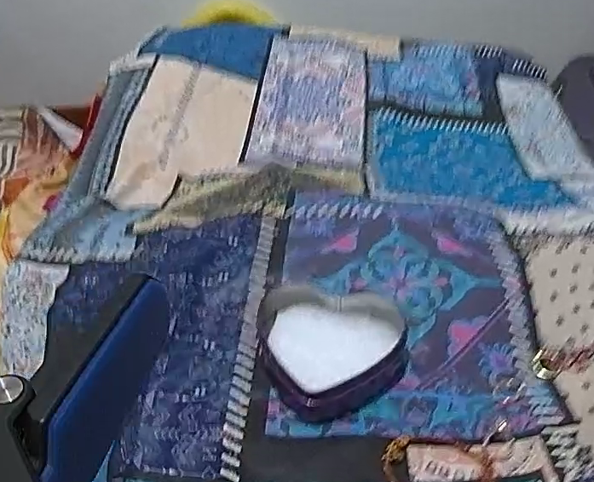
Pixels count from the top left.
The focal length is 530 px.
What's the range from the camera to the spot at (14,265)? 47.8 cm.
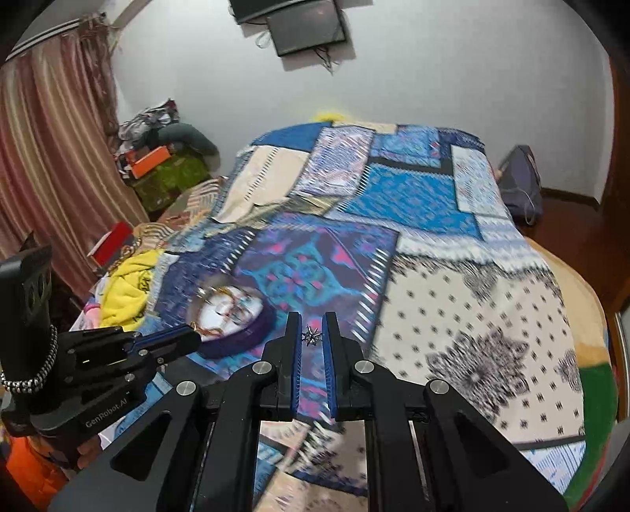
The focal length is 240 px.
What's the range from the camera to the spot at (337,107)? 120.4 cm.
